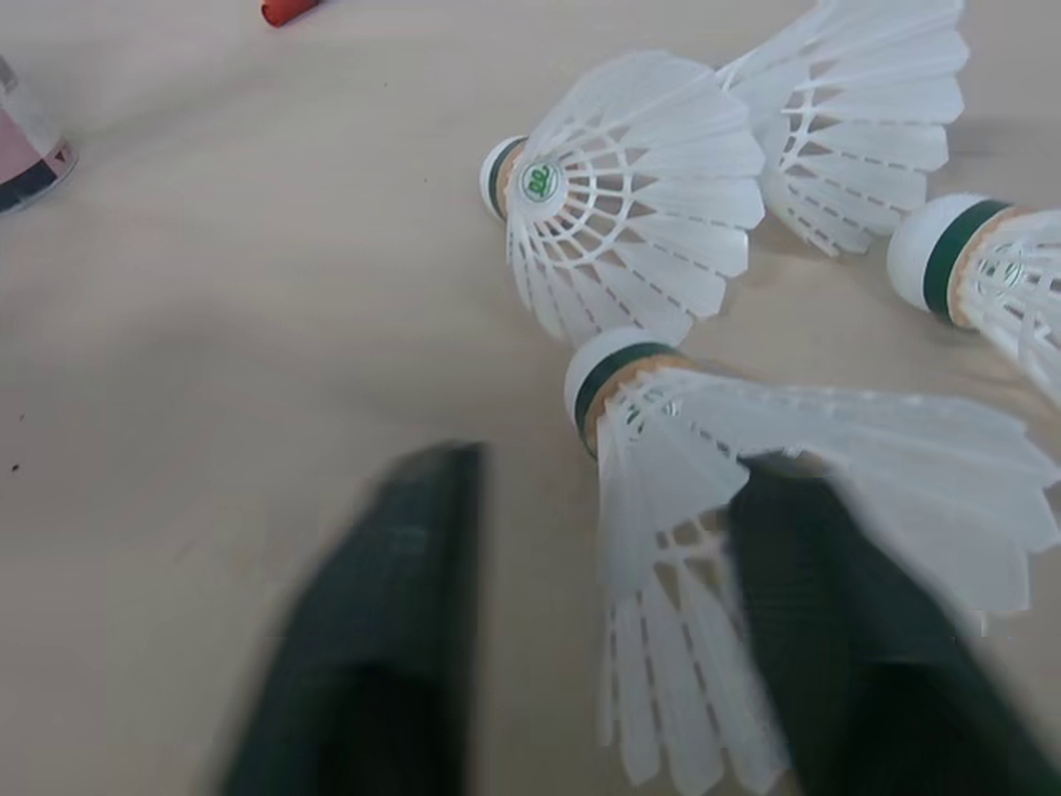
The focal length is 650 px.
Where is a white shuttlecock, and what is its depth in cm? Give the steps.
Pixel: (627, 199)
Opposite edges: (522, 297), (747, 117)
Size in the image = √((747 - 522)² + (297 - 117)²) = 288 px
Actual size ≈ 6.7 cm
Depth = focal length × actual size / size in the image = 650 × 6.7 / 288 = 15.1 cm
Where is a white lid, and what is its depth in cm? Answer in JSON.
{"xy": [919, 232], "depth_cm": 14.2}
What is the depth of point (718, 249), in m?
0.153
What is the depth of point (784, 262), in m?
0.175
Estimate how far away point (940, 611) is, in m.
0.063
